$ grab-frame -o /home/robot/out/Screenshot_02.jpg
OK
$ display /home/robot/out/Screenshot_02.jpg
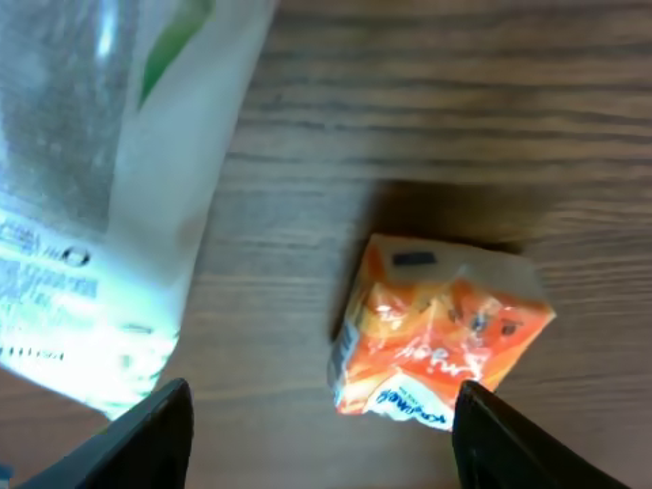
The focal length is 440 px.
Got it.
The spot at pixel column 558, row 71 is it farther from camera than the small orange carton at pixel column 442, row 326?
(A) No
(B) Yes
A
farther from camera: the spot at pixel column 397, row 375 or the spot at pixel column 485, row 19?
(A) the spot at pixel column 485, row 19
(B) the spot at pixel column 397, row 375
B
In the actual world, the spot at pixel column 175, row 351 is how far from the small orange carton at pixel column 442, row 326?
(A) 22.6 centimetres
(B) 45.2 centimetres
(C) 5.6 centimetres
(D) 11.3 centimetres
D
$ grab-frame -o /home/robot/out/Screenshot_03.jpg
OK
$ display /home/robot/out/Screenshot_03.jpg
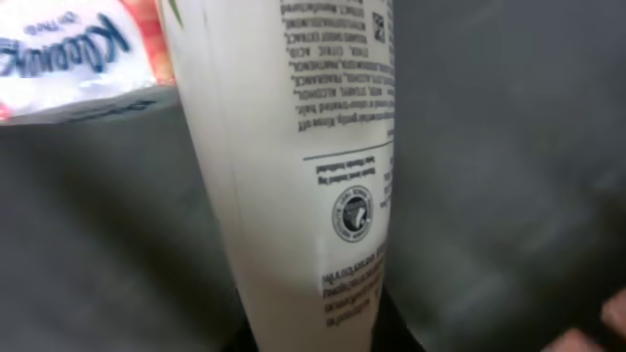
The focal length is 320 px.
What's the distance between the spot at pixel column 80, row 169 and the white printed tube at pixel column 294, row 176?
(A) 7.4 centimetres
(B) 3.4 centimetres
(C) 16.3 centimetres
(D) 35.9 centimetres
A
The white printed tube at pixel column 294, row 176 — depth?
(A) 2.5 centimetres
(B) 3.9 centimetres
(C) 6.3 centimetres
C
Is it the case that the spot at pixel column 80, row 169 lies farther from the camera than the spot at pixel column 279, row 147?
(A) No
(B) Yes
B
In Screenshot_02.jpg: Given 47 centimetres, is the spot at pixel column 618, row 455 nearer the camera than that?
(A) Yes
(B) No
A
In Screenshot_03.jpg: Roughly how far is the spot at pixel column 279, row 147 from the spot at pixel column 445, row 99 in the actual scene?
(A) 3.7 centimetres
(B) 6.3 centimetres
B
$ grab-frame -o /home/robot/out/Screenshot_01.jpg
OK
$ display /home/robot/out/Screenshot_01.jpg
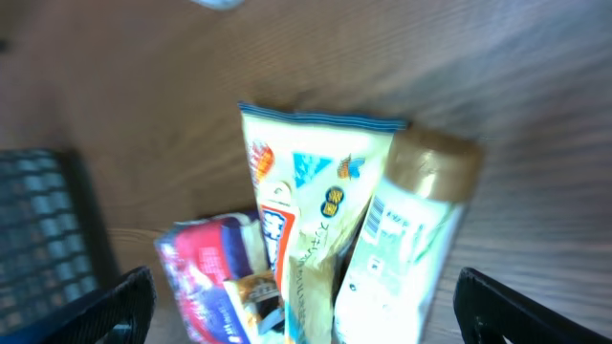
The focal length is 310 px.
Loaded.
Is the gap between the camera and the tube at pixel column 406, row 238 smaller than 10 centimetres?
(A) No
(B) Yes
A
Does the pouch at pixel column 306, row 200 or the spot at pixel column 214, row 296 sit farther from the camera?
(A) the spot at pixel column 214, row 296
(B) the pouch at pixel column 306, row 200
A
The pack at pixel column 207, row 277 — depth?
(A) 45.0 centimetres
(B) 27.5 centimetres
B
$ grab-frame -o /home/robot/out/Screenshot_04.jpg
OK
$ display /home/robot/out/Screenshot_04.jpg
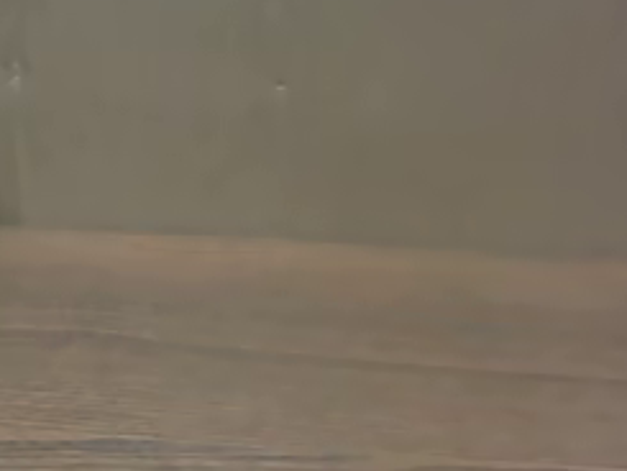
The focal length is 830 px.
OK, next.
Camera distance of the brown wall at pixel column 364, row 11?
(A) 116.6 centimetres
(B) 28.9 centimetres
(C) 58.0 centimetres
C
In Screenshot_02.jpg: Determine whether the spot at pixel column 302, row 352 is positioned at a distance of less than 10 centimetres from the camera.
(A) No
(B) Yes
A
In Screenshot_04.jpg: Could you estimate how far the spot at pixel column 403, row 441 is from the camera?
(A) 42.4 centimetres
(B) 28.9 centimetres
A
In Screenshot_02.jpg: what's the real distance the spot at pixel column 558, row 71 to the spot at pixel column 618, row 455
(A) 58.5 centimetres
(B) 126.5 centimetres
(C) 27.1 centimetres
C
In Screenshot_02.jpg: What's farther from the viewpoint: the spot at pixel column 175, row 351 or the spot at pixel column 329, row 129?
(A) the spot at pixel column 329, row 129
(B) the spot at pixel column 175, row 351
B
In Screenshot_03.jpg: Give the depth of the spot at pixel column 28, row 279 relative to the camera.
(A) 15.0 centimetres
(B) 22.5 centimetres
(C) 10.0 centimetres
C
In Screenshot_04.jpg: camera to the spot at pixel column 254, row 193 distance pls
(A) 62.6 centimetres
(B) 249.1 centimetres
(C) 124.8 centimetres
A
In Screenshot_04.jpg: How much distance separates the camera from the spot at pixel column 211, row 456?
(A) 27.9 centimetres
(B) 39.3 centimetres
B
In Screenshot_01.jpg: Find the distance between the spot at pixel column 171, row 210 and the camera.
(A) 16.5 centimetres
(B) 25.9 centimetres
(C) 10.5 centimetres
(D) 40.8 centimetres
D
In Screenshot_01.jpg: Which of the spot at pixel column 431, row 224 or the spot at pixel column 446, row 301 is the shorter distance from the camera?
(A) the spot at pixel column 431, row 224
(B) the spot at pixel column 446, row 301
A
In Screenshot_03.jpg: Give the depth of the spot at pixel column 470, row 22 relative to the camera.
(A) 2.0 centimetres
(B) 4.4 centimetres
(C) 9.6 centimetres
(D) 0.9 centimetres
C
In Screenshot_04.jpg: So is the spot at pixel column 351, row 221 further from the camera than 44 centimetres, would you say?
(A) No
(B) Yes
B
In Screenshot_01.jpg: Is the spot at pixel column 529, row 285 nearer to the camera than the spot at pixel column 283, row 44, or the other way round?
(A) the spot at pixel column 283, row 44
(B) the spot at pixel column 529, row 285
B
